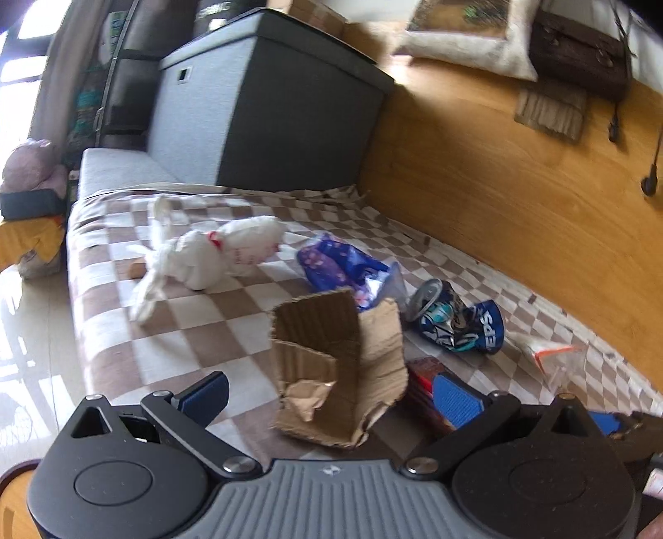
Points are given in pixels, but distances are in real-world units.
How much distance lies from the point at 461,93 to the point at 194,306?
63.2cm

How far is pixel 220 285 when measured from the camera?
0.266 meters

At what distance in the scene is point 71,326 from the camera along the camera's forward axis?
2.558ft

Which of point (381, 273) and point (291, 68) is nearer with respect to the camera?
point (381, 273)

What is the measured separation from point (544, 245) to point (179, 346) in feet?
1.871

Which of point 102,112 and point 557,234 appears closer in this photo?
point 557,234

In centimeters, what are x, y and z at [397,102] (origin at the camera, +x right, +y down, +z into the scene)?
(15.3, -45.9, 59.4)

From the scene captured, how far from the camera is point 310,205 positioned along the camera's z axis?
585 millimetres

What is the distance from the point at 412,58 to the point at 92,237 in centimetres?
72.5

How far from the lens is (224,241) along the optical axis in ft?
0.878

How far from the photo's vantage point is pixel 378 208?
0.687 meters

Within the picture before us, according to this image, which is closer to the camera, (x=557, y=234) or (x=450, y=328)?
(x=450, y=328)

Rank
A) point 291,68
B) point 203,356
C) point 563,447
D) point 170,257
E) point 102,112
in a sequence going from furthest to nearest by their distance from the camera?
point 102,112
point 291,68
point 170,257
point 203,356
point 563,447

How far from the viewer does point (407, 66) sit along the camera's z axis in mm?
553

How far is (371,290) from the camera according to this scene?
0.284 m

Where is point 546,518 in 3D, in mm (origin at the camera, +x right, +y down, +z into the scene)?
(40, 40, 36)

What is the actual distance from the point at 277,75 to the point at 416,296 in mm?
431

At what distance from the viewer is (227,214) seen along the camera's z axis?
422 mm

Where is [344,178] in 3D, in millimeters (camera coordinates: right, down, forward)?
(31, -281, 668)

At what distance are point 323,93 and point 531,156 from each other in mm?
407

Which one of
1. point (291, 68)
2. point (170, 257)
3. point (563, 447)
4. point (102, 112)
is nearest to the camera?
point (563, 447)

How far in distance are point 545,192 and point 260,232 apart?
1.618 feet

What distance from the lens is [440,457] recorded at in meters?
0.062
